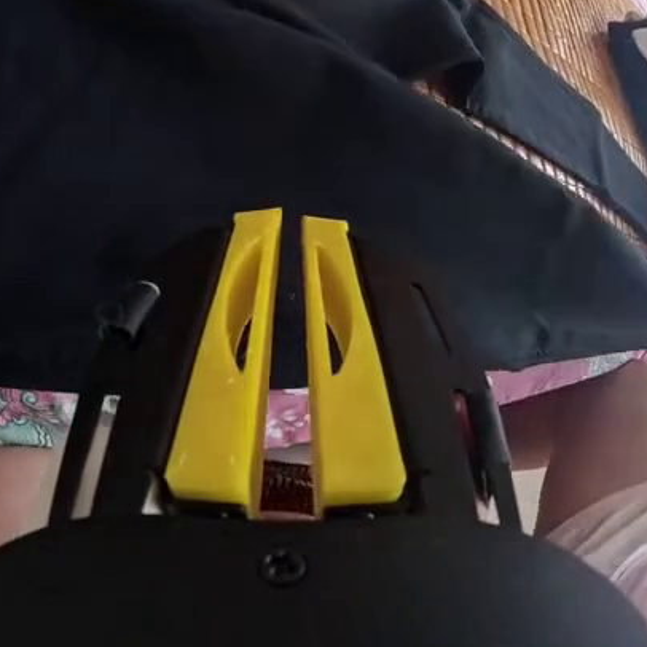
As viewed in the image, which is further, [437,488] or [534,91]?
[534,91]

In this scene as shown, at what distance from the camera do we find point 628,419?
560mm

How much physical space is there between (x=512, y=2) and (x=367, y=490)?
66.5 cm

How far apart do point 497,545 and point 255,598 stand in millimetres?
32

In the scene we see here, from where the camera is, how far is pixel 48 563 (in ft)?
0.17

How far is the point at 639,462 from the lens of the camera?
0.49 metres

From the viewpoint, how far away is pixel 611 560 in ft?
1.21

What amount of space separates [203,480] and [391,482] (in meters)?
0.03

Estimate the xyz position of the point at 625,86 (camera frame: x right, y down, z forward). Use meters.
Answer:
(0.606, -0.421, 0.678)

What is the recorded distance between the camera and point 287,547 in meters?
0.06

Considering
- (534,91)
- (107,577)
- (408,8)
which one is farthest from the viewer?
(534,91)

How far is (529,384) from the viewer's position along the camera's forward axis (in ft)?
1.53

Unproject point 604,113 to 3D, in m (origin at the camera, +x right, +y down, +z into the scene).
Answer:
(0.476, -0.317, 0.604)

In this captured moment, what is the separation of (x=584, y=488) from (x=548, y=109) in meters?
0.47

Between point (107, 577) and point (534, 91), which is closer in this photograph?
point (107, 577)

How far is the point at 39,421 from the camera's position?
21.7cm

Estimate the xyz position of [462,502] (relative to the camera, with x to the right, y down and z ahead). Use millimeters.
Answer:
(22, 29, 67)

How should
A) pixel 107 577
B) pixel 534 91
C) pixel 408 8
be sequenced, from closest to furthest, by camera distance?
1. pixel 107 577
2. pixel 408 8
3. pixel 534 91

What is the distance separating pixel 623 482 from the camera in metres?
0.48

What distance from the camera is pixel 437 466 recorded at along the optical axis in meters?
0.07
